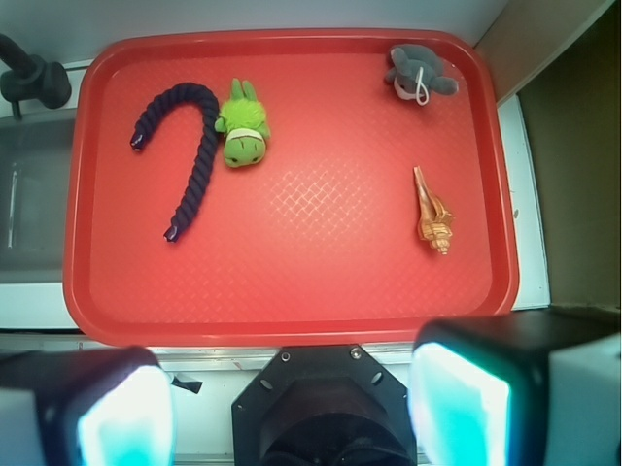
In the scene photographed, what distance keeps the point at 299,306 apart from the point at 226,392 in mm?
107

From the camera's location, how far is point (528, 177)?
31.4 cm

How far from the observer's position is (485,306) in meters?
0.293

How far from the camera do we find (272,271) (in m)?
0.297

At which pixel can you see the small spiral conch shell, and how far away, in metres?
[432, 215], 0.291 metres

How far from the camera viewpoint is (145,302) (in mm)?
294

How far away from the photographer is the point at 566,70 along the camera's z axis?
0.260 meters

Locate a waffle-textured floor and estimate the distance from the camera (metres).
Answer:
(293, 282), 0.296 metres

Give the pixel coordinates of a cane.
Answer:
[203, 164]

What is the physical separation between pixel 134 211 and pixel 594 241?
0.416 m

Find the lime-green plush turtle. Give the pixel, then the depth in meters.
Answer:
(243,137), 0.293 meters

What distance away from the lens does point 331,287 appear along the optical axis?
11.64 inches

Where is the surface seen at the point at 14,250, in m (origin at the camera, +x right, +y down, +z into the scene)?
(-0.294, 0.014, 0.312)

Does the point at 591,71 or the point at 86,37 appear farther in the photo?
the point at 86,37

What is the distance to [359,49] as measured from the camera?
0.320 m

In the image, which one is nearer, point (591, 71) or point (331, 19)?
point (591, 71)

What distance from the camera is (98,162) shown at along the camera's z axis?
1.019ft

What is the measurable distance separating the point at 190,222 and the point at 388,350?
0.715ft

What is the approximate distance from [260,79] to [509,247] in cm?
29.0

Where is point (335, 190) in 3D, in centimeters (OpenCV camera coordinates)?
(3.8, -4.5, 30.6)
